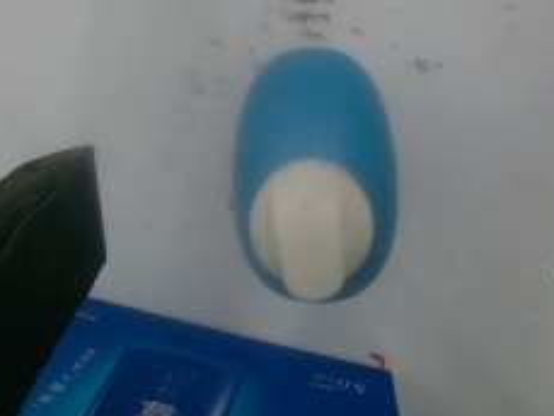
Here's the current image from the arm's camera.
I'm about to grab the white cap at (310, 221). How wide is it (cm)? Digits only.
3.4
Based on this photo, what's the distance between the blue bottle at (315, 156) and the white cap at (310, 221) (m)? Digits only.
0.020
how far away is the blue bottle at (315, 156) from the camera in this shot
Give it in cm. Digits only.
14.8
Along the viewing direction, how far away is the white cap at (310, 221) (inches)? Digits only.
5.3
